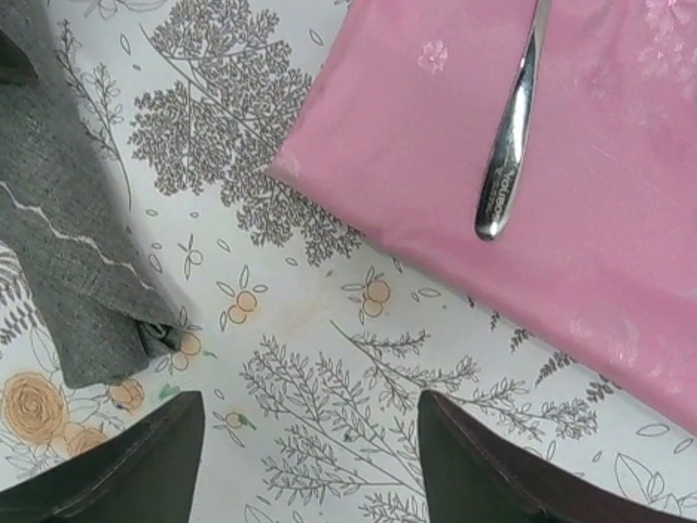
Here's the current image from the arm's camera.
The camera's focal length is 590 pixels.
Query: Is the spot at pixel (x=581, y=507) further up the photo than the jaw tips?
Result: No.
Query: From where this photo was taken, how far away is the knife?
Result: Around 23.2 centimeters.
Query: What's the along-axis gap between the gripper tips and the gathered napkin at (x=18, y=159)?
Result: Approximately 13.3 centimeters.
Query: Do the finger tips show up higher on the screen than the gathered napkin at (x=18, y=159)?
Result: No.
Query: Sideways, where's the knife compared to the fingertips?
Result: Looks like 7.5 centimeters right.
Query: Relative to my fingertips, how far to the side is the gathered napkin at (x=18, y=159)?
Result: 12.5 centimeters left, roughly.
